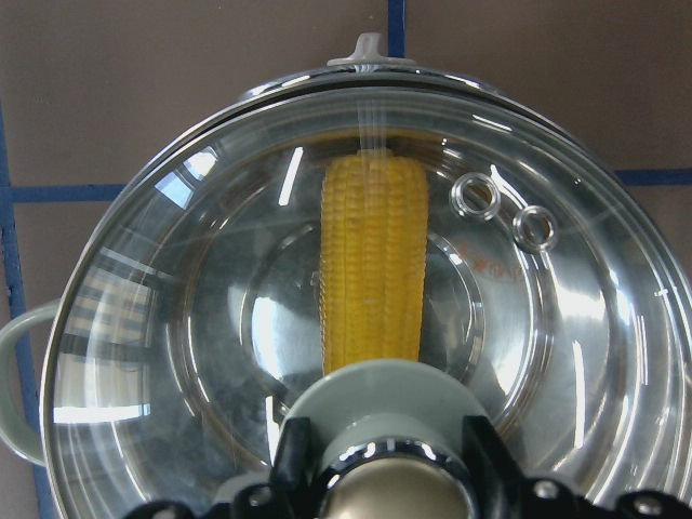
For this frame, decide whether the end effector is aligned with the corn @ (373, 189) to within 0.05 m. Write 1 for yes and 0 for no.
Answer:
0
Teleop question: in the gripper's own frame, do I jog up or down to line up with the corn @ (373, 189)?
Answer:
up
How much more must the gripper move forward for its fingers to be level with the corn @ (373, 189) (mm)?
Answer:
around 61 mm
